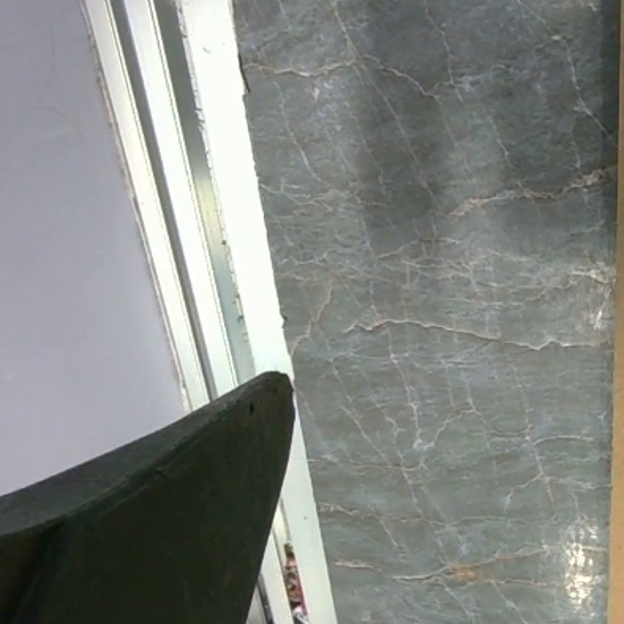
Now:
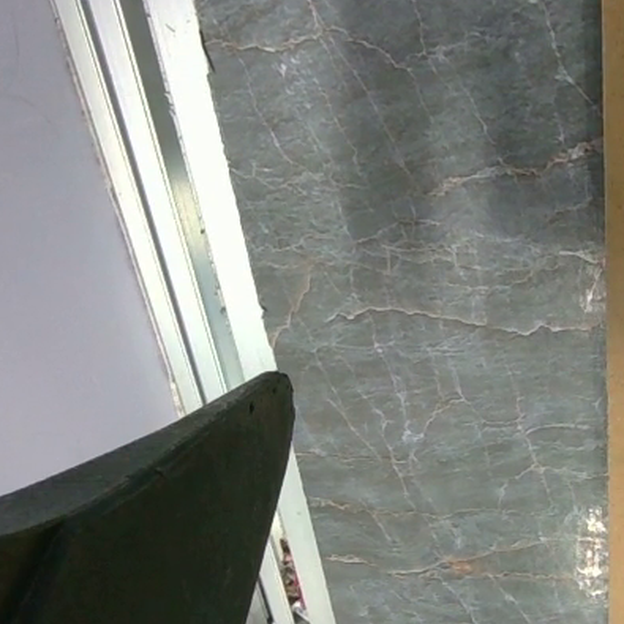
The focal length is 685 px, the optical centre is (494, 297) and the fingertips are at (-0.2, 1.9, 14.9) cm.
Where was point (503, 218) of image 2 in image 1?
[519, 238]
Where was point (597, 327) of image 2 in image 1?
[606, 344]
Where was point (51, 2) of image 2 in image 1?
[86, 19]
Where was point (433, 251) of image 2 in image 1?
[451, 268]
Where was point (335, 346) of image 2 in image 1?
[352, 356]
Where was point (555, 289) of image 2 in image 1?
[566, 307]
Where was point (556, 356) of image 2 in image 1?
[566, 370]
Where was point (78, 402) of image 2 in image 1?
[95, 404]
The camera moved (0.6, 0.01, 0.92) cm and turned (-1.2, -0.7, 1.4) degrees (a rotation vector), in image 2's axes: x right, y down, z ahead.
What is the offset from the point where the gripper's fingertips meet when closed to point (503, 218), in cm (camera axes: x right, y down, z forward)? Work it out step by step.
Match in image 1: (519, 238)
Lens distortion: small
Without the rotation = (519, 238) rotated by (1.2, 0.7, -1.4) degrees = (526, 223)
Shift in x = 526 - 503 = 23 px
Pixels from centre = 526 - 494 = 32 px
Depth = (focal length · move right - pixels from centre · move ahead) / shift = (685 · 0.6 - 32 · 0.92) / 23 = (411 - 29.44) / 23 = 381.56 / 23 = 16.6 cm
Right of the camera = (x - centre x) · depth / focal length = (503 - 494) · 16.6 / 685 = 0.2 cm
Down from the camera = (y - centre y) · depth / focal length = (218 - 297) · 16.6 / 685 = -1.9 cm
From the fingertips = (right, down, depth) - fingertips = (0.2, -1.9, 16.6) - (-0.2, 1.9, 14.9) = (0.4, -3.8, 1.7) cm
Between the fingers? no
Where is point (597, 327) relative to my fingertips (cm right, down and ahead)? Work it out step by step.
Match in image 1: (606, 344)
Lens distortion: small
Without the rotation = (606, 344) rotated by (1.2, 0.7, -1.4) degrees = (615, 327)
Shift in x = 615 - 597 = 18 px
Pixels from centre = 615 - 494 = 121 px
Depth = (focal length · move right - pixels from centre · move ahead) / shift = (685 · 0.6 - 121 · 0.92) / 18 = (411 - 111.32) / 18 = 299.68 / 18 = 16.6 cm
Right of the camera = (x - centre x) · depth / focal length = (597 - 494) · 16.6 / 685 = 2.5 cm
Down from the camera = (y - centre y) · depth / focal length = (327 - 297) · 16.6 / 685 = 0.7 cm
From the fingertips = (right, down, depth) - fingertips = (2.5, 0.7, 16.6) - (-0.2, 1.9, 14.9) = (2.7, -1.2, 1.7) cm
Between the fingers? no
